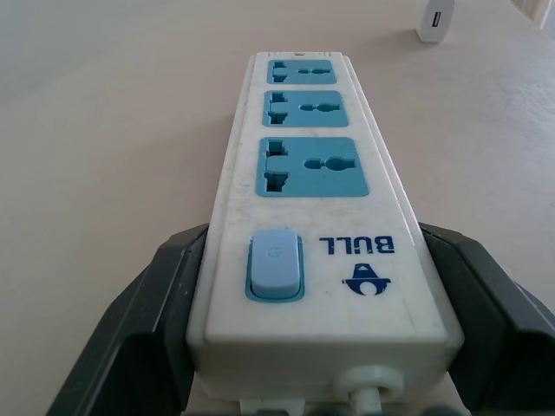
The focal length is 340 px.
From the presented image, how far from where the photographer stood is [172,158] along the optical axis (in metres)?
0.169

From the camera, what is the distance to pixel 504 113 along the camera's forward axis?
0.649ft

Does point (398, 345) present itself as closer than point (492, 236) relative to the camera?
Yes

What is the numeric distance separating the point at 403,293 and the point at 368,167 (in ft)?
0.146

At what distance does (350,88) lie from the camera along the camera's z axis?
0.472 feet

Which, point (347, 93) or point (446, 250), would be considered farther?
point (347, 93)

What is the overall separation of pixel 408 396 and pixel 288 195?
0.187 feet

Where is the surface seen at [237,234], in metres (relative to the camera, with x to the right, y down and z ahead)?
(-0.010, 0.006, 0.084)

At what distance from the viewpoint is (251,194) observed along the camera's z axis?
0.313ft

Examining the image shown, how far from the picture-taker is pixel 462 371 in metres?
0.068

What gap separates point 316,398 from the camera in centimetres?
7.9

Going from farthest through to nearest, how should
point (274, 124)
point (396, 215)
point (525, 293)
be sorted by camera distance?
point (274, 124) → point (396, 215) → point (525, 293)

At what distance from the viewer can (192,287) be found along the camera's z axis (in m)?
0.074

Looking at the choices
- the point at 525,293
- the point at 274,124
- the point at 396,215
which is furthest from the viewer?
the point at 274,124

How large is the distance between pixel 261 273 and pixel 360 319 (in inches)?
0.85

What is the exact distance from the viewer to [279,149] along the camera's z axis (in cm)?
11.7

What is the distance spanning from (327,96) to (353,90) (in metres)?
0.013

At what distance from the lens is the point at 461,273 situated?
0.069 m

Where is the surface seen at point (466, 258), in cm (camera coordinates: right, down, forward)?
(3.9, 1.0, 7.0)

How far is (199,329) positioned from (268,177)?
2.02 inches

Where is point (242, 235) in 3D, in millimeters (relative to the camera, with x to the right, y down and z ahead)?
(-8, 6, 83)

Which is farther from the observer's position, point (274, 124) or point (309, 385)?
point (274, 124)

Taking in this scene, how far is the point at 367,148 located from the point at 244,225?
0.051 m
